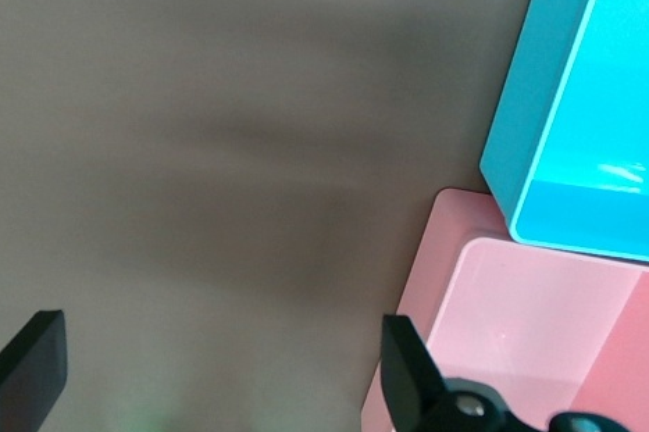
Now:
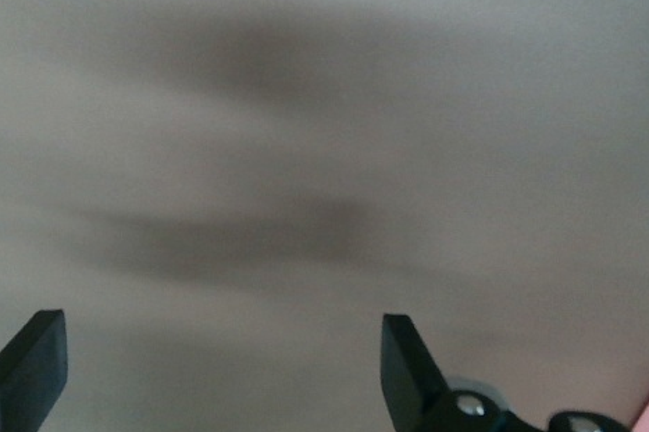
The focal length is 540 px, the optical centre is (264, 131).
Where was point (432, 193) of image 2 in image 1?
[306, 116]
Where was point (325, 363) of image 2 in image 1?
[266, 207]
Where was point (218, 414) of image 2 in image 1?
[214, 240]
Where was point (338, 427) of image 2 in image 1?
[276, 243]
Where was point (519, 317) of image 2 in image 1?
[358, 176]
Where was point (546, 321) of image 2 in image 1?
[371, 177]
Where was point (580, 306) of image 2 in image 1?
[386, 168]
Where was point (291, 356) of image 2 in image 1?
[248, 204]
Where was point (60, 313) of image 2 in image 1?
on the gripper
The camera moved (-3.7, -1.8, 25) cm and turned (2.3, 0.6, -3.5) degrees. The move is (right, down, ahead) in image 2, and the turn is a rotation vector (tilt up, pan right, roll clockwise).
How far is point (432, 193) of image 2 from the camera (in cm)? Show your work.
In image 1: (306, 116)
Lens distortion: small
With the camera's turn undone = (306, 116) rotated by (-2.3, -0.6, 3.5) degrees = (300, 140)
Parallax in x = 300 - 432 = -132 px
Pixels from centre = 300 - 264 = 36 px
Depth = (focal length · move right - pixels from centre · move ahead) / parallax = (540 · (-3.7) - 36 · 25) / (-132) = (-1998 - 900) / (-132) = -2898 / (-132) = 22.0 cm
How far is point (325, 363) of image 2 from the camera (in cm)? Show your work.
In image 1: (266, 207)
Lens distortion: small
With the camera's turn undone = (266, 207) rotated by (-2.3, -0.6, 3.5) degrees = (255, 229)
Parallax in y = 229 - 363 = -134 px
Pixels from centre = 229 - 131 = 98 px
Depth = (focal length · move down - pixels from centre · move ahead) / parallax = (540 · (-1.8) - 98 · 25) / (-134) = (-972 - 2450) / (-134) = -3422 / (-134) = 25.5 cm
